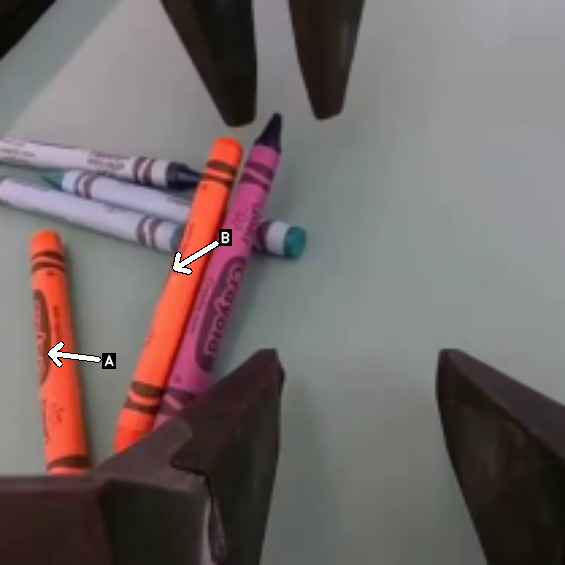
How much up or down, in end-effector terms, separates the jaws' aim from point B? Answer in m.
0.016 up
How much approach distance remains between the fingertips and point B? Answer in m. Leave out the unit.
0.027
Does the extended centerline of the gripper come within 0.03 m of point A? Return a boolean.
False
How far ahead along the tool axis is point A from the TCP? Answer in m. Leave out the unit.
0.017
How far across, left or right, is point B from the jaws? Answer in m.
0.045 to the left
